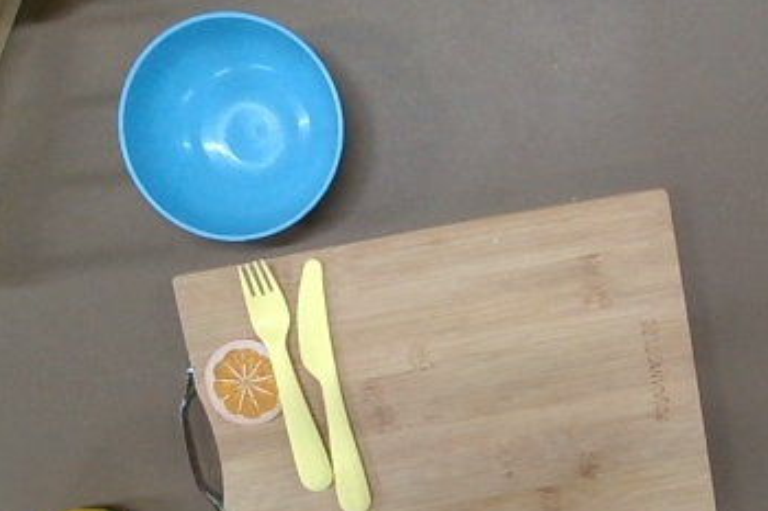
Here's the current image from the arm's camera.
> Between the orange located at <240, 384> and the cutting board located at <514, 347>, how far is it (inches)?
approx. 7.2 in
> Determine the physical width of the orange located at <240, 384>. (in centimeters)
approx. 4.6 cm
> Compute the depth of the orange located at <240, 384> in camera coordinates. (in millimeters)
approx. 562 mm
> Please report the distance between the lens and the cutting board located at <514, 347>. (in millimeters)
approx. 562 mm
